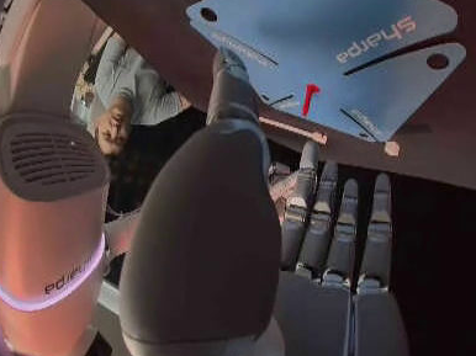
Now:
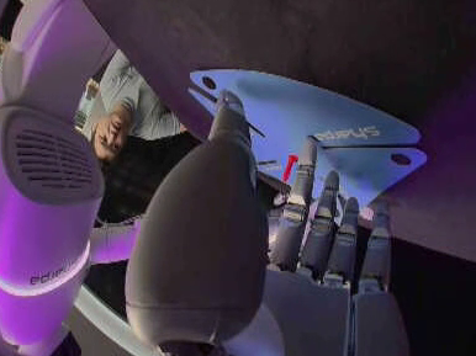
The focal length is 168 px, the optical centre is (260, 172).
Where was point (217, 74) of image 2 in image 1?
[218, 0]
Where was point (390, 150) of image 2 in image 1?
[425, 52]
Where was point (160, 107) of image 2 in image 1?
[159, 89]
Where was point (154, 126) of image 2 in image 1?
[156, 109]
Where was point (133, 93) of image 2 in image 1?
[130, 81]
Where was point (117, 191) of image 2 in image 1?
[129, 186]
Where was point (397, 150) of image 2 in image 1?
[433, 50]
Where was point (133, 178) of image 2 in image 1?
[143, 168]
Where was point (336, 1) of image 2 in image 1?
out of view
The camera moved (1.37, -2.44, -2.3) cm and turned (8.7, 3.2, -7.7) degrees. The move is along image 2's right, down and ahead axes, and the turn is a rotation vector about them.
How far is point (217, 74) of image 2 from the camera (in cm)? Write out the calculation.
Match in image 1: (218, 0)
Lens distortion: too large to triangulate
Depth by eye: about 13.3 cm
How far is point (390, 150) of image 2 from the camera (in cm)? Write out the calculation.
Match in image 1: (425, 52)
Lens distortion: too large to triangulate
Depth by eye: about 9.6 cm
